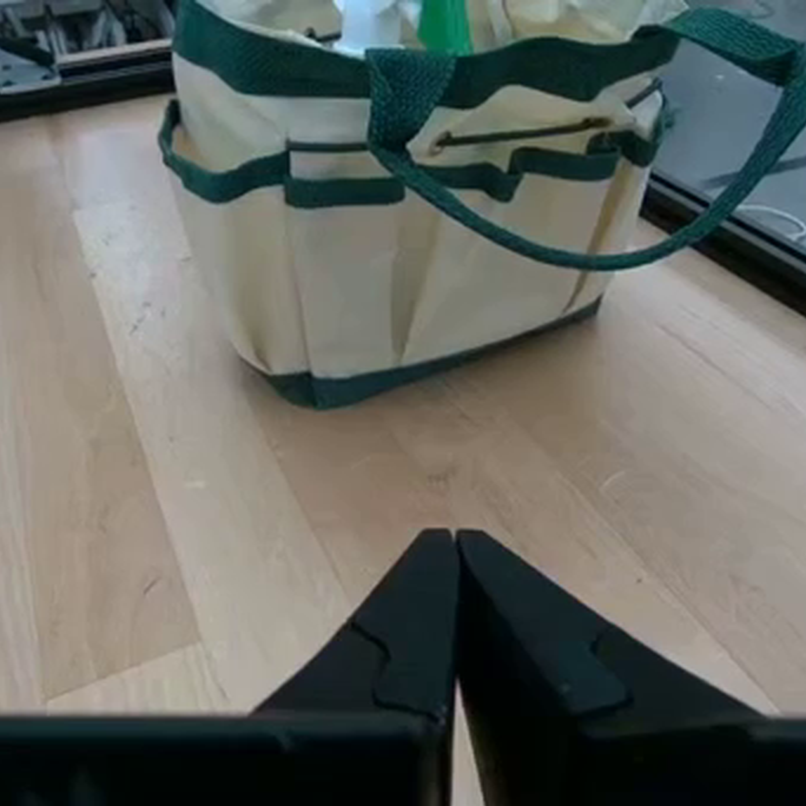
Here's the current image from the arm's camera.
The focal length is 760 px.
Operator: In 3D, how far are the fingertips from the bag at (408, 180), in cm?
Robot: The fingertips are 14.0 centimetres from the bag at (408, 180).
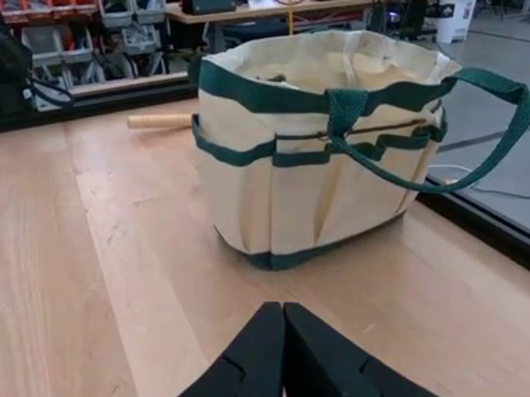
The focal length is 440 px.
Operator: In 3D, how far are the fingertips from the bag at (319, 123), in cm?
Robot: The fingertips are 18.1 centimetres from the bag at (319, 123).
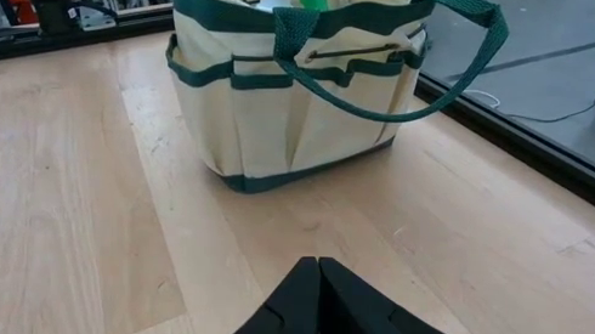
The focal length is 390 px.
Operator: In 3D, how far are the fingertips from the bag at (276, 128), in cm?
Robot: The fingertips are 18.2 centimetres from the bag at (276, 128).
